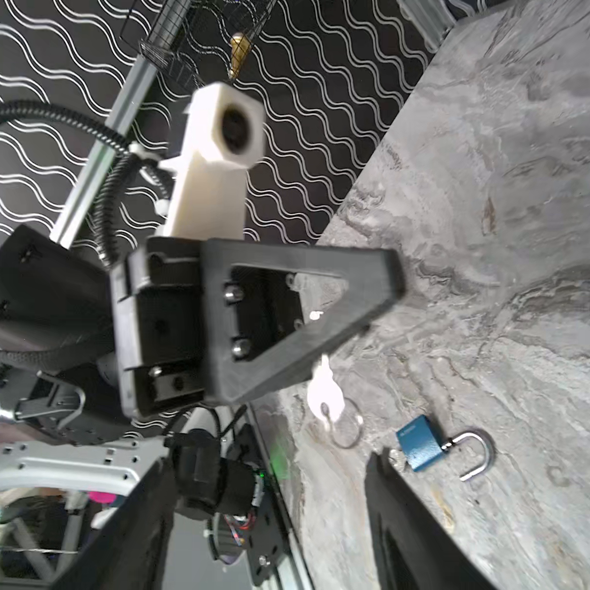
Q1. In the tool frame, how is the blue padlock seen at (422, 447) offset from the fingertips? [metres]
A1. 0.145 metres to the right, 0.177 metres down and 0.149 metres forward

